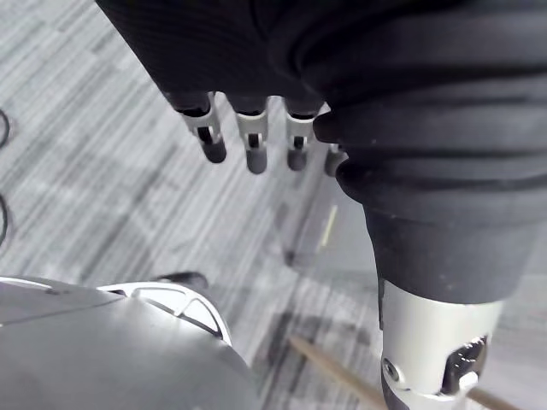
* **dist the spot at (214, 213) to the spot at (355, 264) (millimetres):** 345
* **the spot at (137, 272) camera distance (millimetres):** 530
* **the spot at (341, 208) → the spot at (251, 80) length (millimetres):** 479
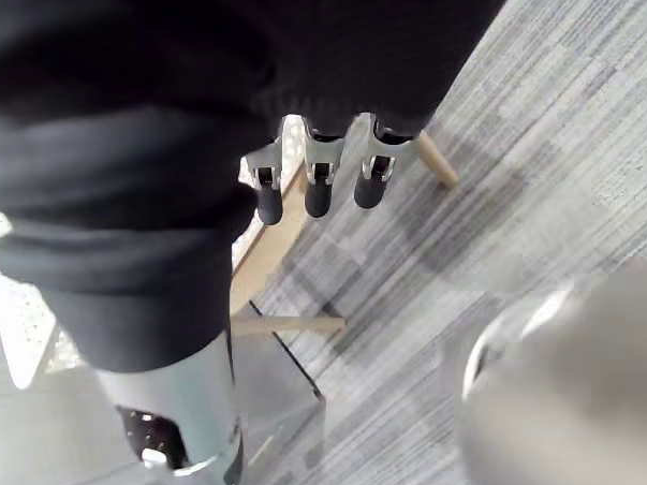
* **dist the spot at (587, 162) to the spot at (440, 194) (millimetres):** 219
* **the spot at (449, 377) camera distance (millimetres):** 609
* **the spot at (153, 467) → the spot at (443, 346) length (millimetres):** 625
